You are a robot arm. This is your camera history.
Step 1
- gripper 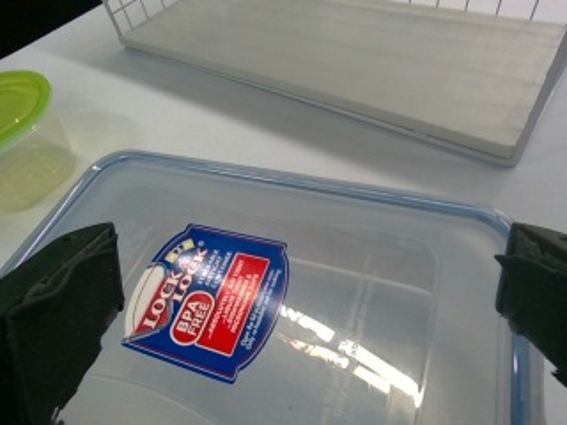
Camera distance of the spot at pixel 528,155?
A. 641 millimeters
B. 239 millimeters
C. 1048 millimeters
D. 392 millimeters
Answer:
B. 239 millimeters
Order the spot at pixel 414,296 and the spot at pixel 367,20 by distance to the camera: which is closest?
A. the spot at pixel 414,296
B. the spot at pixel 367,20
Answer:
A. the spot at pixel 414,296
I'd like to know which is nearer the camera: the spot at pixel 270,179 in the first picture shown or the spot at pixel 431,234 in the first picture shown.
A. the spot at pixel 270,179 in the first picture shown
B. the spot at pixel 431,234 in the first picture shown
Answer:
B. the spot at pixel 431,234 in the first picture shown
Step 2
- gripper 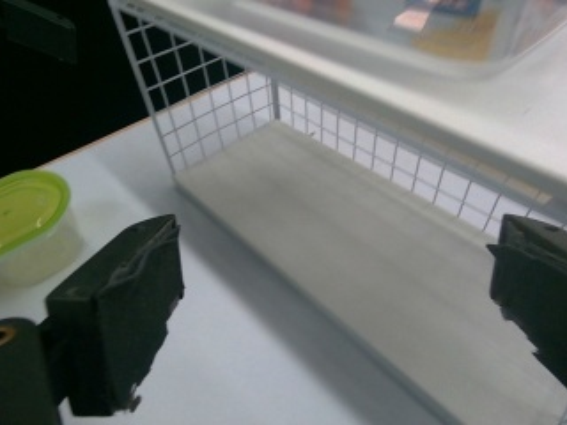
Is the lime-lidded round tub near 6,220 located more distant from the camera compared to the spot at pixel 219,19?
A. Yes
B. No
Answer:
A. Yes
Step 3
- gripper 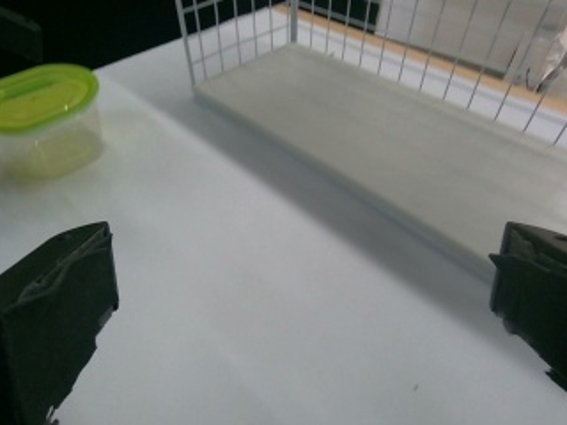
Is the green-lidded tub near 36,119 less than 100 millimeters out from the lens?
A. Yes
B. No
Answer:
B. No
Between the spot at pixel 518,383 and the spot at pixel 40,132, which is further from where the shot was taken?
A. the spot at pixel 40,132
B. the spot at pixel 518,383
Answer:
A. the spot at pixel 40,132
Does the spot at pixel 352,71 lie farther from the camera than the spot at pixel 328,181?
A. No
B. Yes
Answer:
B. Yes
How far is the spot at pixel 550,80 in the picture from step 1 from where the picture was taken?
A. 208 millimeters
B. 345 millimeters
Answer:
A. 208 millimeters
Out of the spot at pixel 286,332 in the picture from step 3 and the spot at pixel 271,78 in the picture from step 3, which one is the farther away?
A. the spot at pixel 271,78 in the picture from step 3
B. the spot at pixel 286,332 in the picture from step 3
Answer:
A. the spot at pixel 271,78 in the picture from step 3
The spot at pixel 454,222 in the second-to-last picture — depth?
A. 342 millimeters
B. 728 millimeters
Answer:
A. 342 millimeters
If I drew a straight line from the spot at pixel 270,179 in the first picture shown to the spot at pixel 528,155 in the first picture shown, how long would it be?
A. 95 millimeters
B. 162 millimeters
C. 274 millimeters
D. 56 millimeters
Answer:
B. 162 millimeters
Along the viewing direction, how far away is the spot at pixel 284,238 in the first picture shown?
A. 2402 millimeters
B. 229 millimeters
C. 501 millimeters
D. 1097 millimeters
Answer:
B. 229 millimeters
